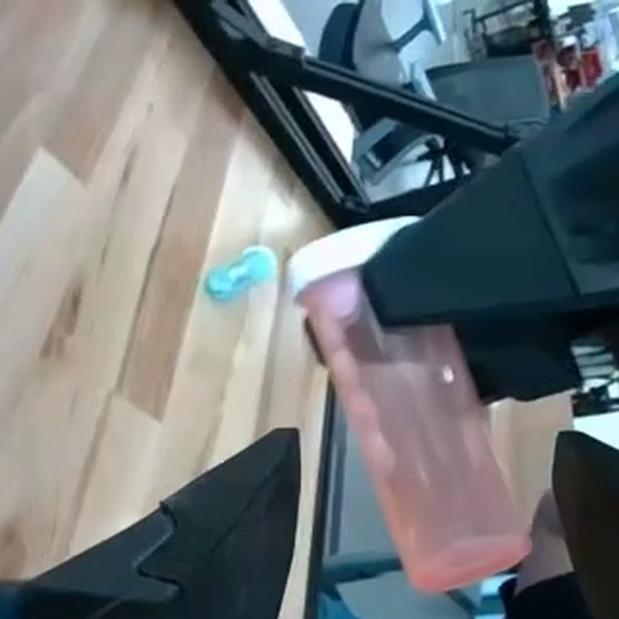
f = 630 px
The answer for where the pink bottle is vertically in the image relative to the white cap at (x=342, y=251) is down.
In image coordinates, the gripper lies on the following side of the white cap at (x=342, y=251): right.
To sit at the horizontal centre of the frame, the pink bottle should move left.
